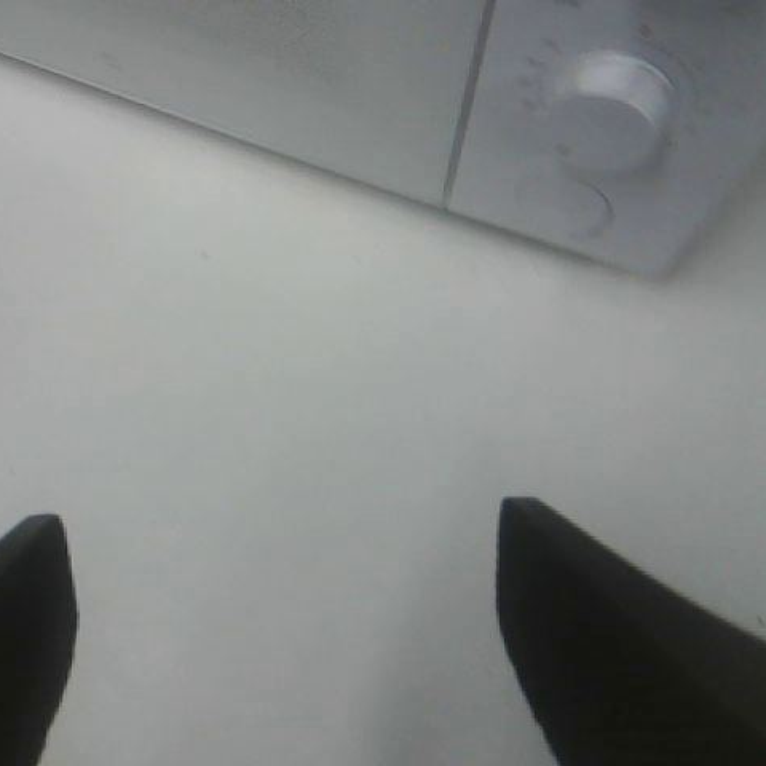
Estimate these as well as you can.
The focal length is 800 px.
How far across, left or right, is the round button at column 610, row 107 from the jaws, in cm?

Right 10.7 cm

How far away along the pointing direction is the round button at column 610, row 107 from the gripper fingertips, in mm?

About 155 mm

